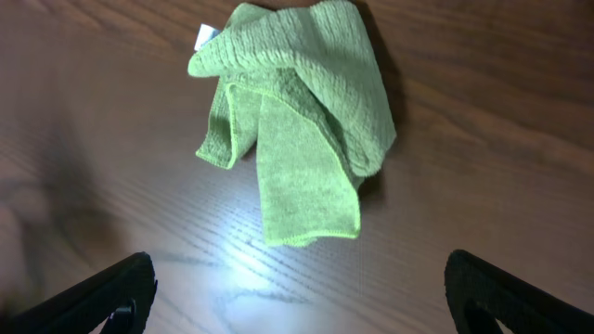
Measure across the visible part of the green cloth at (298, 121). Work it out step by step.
Physical span ≈ 14.8 cm
Opposite edges: (208, 131), (390, 112)
Span in the image = √((390 − 208)² + (131 − 112)²) = 183 px
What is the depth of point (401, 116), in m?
0.242
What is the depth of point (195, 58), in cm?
23.6
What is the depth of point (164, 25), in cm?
29.0
